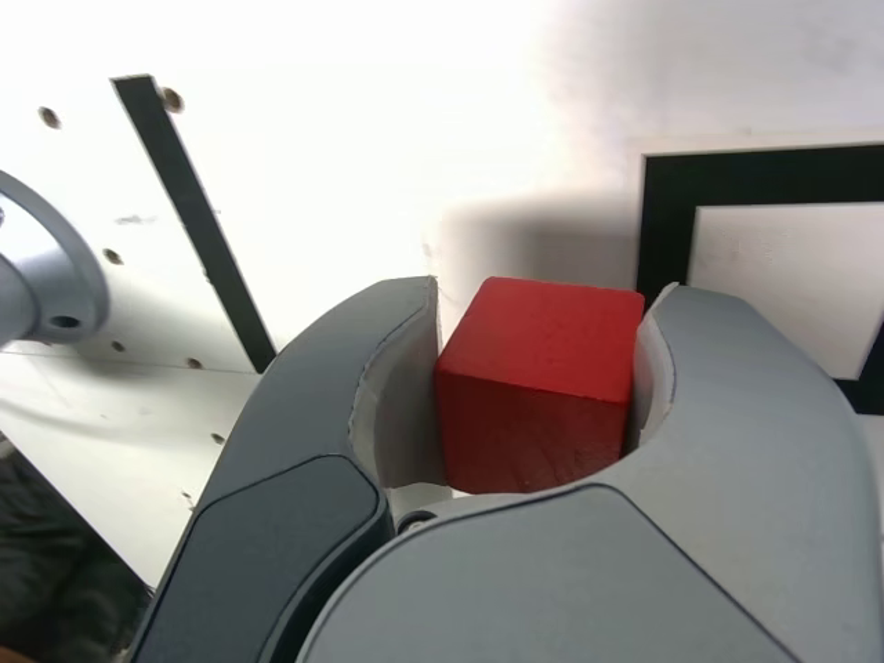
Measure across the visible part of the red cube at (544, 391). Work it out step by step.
True span ~ 3.7 cm
Edges: (435, 380), (630, 400)
Apparent span = sqrt((630 - 435)**2 + (400 - 380)**2) = 196 px
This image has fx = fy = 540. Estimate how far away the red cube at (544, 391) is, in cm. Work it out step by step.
Distance from the camera = focal length * true span / apparent span = 540 * 3.7 / 196 = 10.2 cm
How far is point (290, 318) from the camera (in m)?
0.257
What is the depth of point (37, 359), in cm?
34.6
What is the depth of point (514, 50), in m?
0.160
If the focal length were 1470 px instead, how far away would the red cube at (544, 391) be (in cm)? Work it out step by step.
Distance from the camera = focal length * true span / apparent span = 1470 * 3.7 / 196 = 27.8 cm
